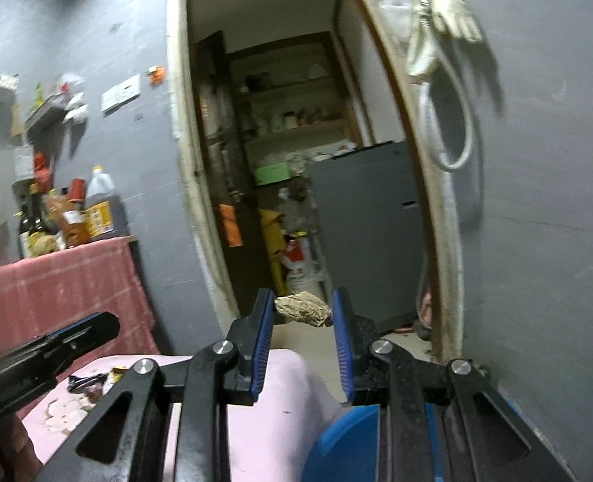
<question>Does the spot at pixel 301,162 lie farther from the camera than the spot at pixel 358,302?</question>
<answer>yes</answer>
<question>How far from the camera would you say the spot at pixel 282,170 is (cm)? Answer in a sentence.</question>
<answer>The distance between the lens and the spot at pixel 282,170 is 179.0 centimetres.</answer>
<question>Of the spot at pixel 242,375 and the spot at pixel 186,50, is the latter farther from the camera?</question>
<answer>yes</answer>
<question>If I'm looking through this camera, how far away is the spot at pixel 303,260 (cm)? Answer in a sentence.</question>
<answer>The spot at pixel 303,260 appears at a camera distance of 164.5 centimetres.</answer>
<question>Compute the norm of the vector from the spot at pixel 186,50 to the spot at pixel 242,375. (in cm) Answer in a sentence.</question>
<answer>The segment joining the spot at pixel 186,50 and the spot at pixel 242,375 has a length of 100.2 centimetres.</answer>
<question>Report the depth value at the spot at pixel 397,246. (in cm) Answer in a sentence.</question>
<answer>From the lens, the spot at pixel 397,246 is about 107.5 centimetres away.</answer>
